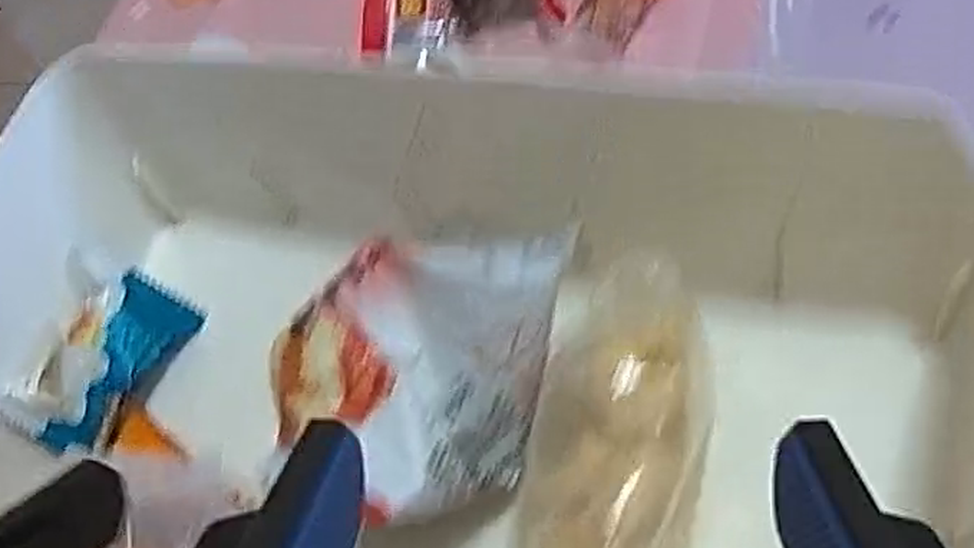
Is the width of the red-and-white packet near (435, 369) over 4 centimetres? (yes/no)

yes

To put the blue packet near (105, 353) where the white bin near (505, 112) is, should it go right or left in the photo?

right

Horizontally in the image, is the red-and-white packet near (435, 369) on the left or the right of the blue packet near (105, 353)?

right

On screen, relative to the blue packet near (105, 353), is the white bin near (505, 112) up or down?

up

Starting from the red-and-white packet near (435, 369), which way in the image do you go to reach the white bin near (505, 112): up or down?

up

